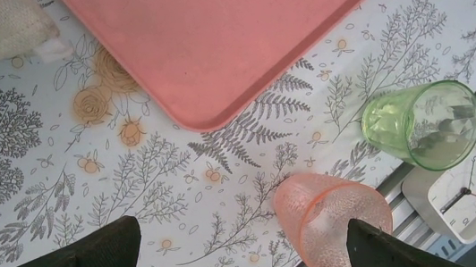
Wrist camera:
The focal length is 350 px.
Input: Suppose a toy car drives from the white clock straight to the photo's left side. Does it have to cross the middle of the photo?
Output: Yes.
Input: Which of left or right would make the claim 'the white clock isn't on the gripper's ___' the truth, judging by the camera view?
Output: Left.
